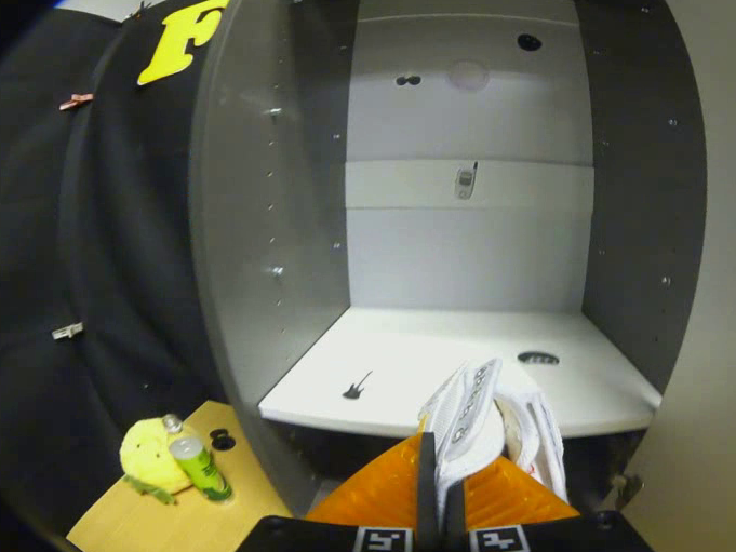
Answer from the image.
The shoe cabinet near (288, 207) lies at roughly 0.335 metres from the camera.
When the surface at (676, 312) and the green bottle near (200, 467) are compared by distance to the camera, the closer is the surface at (676, 312).
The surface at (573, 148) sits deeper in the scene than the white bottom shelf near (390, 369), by 0.071 metres.
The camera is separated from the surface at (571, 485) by 0.301 metres.
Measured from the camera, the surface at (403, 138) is 0.458 metres away.
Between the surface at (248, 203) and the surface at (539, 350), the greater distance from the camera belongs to the surface at (539, 350).
